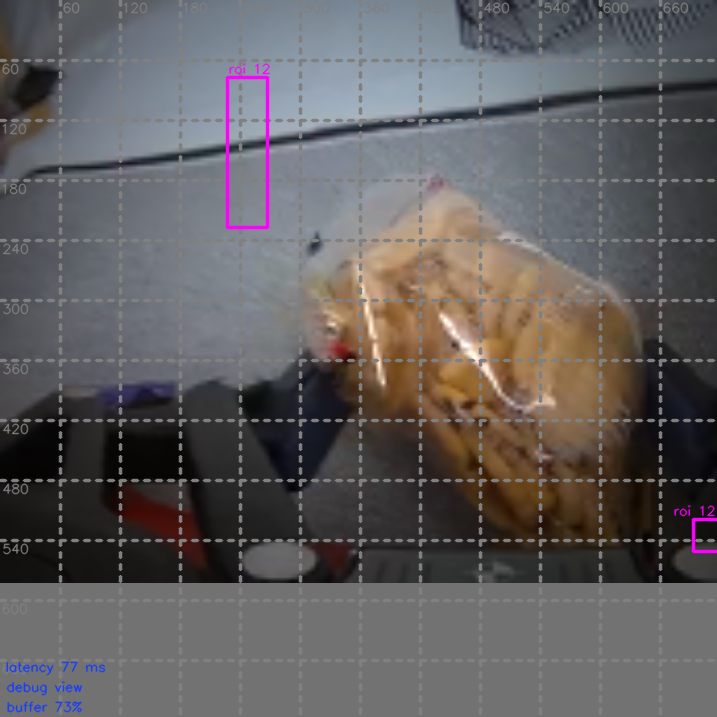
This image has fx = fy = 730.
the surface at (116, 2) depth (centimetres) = 31
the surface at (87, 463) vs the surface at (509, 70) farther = surface at (509, 70)
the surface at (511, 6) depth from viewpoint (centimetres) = 25
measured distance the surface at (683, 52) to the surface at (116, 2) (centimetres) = 25
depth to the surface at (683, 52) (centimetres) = 22
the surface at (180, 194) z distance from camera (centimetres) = 24
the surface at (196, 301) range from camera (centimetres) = 21
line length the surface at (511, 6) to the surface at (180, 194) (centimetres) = 14
